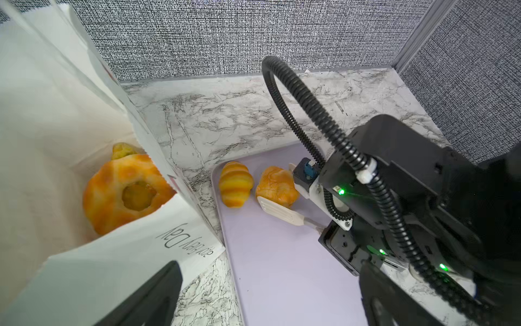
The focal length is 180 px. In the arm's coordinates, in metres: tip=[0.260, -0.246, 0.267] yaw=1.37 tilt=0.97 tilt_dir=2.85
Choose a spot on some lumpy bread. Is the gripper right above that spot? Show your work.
Lumpy bread: pixel (276, 186)
Where the gripper would land: (246, 273)
Error right in the image ≈ 0.047 m
Error up in the image ≈ 0.133 m
Image right, in the arm's axes = (cos(yaw), sin(yaw)) = (cos(1.37), sin(1.37)) = (0.199, 0.980)
Image up, in the arm's axes = (-sin(yaw), cos(yaw)) = (-0.980, 0.199)
Move = error right × image right + error up × image up = 0.047 × (0.199, 0.980) + 0.133 × (-0.980, 0.199) = (-0.121, 0.073) m
New position = tip + move = (0.260, -0.246) + (-0.121, 0.073) = (0.139, -0.173) m
Length of the move = √((-0.121)² + 0.073²) = 0.141 m
Lined up (within 0.02 m)? 0.141 ≥ 0.02, so no
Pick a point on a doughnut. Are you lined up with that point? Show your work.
Doughnut: pixel (126, 194)
Where the gripper would land: (246, 273)
Error right in the image ≈ -0.161 m
Error up in the image ≈ 0.084 m
Image right, in the arm's axes = (cos(yaw), sin(yaw)) = (cos(1.37), sin(1.37)) = (0.199, 0.980)
Image up, in the arm's axes = (-sin(yaw), cos(yaw)) = (-0.980, 0.199)
Move = error right × image right + error up × image up = -0.161 × (0.199, 0.980) + 0.084 × (-0.980, 0.199) = (-0.114, -0.141) m
New position = tip + move = (0.260, -0.246) + (-0.114, -0.141) = (0.146, -0.387) m
Length of the move = √((-0.114)² + (-0.141)²) = 0.181 m
Lined up (within 0.02 m)? 0.181 ≥ 0.02, so no
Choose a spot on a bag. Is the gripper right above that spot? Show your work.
Bag: pixel (56, 113)
Where the gripper would land: (246, 273)
Error right in the image ≈ -0.226 m
Error up in the image ≈ 0.148 m
Image right, in the arm's axes = (cos(yaw), sin(yaw)) = (cos(1.37), sin(1.37)) = (0.199, 0.980)
Image up, in the arm's axes = (-sin(yaw), cos(yaw)) = (-0.980, 0.199)
Move = error right × image right + error up × image up = -0.226 × (0.199, 0.980) + 0.148 × (-0.980, 0.199) = (-0.190, -0.192) m
New position = tip + move = (0.260, -0.246) + (-0.190, -0.192) = (0.070, -0.438) m
Length of the move = √((-0.190)² + (-0.192)²) = 0.270 m
Lined up (within 0.02 m)? 0.270 ≥ 0.02, so no
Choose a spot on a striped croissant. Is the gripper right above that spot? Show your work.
Striped croissant: pixel (235, 184)
Where the gripper would land: (246, 273)
Error right in the image ≈ -0.028 m
Error up in the image ≈ 0.138 m
Image right, in the arm's axes = (cos(yaw), sin(yaw)) = (cos(1.37), sin(1.37)) = (0.199, 0.980)
Image up, in the arm's axes = (-sin(yaw), cos(yaw)) = (-0.980, 0.199)
Move = error right × image right + error up × image up = -0.028 × (0.199, 0.980) + 0.138 × (-0.980, 0.199) = (-0.141, 0.000) m
New position = tip + move = (0.260, -0.246) + (-0.141, 0.000) = (0.119, -0.246) m
Length of the move = √((-0.141)² + 0.000²) = 0.141 m
Lined up (within 0.02 m)? 0.141 ≥ 0.02, so no
